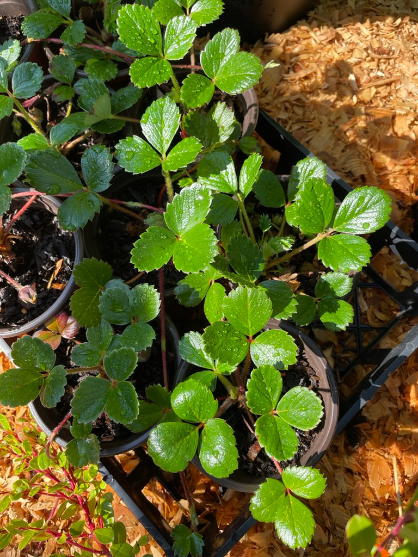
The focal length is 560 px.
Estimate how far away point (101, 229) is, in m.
0.547
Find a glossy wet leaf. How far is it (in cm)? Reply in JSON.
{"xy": [217, 448], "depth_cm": 37.2}
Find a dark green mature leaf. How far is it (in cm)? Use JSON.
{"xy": [51, 172], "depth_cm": 42.9}
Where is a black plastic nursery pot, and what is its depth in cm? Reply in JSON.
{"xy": [323, 427], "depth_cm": 46.1}
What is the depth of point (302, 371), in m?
0.487
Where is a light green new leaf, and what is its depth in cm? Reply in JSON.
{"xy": [161, 123], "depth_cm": 42.2}
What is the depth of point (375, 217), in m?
0.399
